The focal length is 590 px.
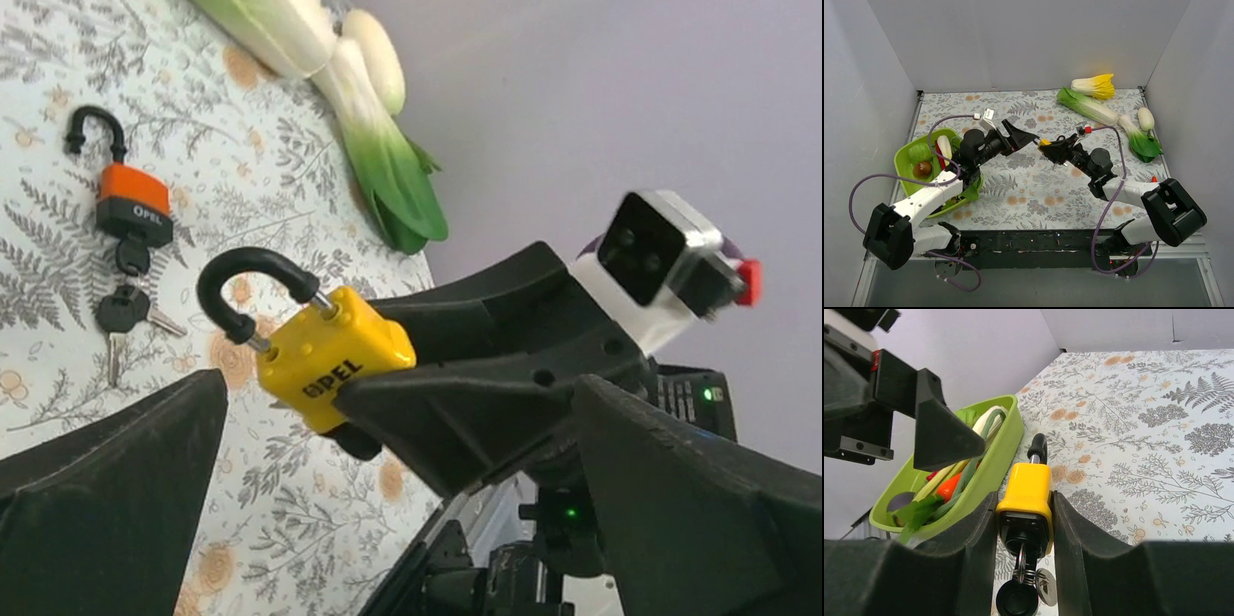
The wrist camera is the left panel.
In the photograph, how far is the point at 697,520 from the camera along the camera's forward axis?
8.5cm

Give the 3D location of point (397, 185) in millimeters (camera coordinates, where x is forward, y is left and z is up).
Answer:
(626, 14, 129)

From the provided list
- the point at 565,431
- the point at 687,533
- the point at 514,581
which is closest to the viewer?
the point at 687,533

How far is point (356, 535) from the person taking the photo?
0.504 metres

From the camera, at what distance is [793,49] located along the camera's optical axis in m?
0.579

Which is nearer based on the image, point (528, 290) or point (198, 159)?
point (528, 290)

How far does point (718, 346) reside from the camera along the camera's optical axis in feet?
2.189

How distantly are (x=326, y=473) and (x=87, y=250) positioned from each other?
255 millimetres

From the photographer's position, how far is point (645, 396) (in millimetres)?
243

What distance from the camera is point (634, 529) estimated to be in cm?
10.8

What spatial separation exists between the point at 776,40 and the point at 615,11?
6.31 inches

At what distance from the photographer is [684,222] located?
0.247m

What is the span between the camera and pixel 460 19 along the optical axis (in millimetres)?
707

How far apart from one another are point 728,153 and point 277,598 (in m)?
0.603

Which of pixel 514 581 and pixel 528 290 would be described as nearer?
pixel 528 290

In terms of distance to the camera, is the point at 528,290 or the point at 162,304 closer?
the point at 528,290

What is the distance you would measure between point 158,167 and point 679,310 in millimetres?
347

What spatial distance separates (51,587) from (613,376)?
0.644ft

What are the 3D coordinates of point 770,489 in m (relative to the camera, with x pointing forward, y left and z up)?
(0.077, -0.047, -0.024)

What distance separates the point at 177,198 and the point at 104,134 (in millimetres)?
63

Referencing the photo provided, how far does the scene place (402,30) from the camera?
739 millimetres

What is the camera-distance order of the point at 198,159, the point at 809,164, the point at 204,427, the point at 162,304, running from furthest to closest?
the point at 809,164 > the point at 198,159 > the point at 162,304 > the point at 204,427

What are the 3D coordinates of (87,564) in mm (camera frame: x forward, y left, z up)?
(85, 47, -38)
